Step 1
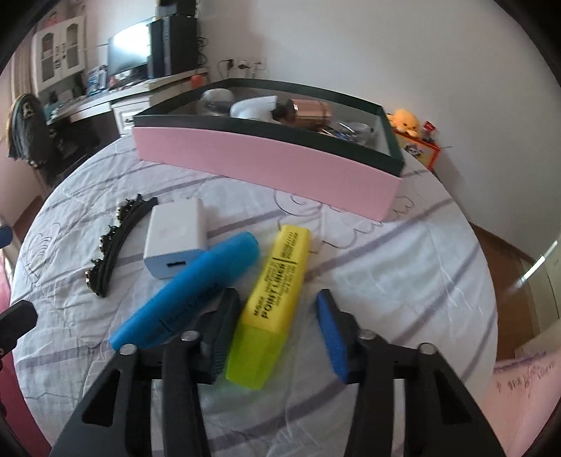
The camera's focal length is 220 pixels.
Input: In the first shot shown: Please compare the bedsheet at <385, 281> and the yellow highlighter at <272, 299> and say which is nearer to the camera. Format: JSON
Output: {"estimate": "yellow highlighter"}
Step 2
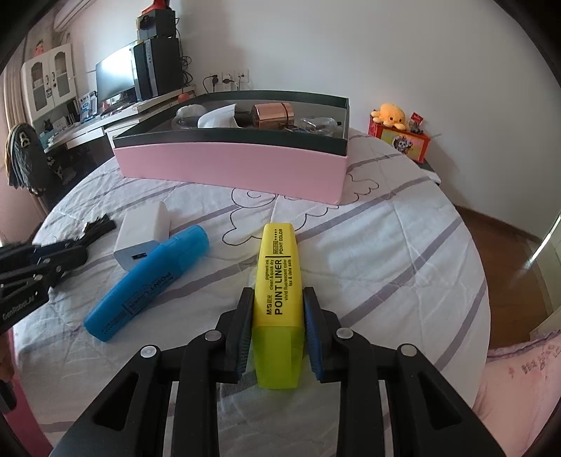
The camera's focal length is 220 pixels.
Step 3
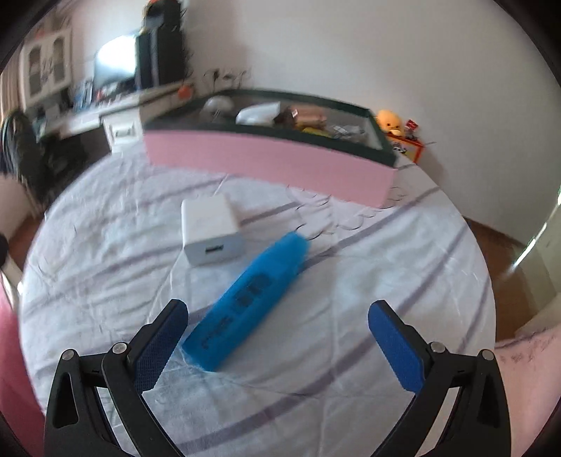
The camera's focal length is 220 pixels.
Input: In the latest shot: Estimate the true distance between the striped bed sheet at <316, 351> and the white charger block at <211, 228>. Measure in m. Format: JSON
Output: {"estimate_m": 0.098}
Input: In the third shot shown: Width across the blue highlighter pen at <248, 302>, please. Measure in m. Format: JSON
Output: {"estimate_m": 0.025}
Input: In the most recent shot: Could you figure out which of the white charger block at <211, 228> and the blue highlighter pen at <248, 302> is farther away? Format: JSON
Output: {"estimate": "white charger block"}
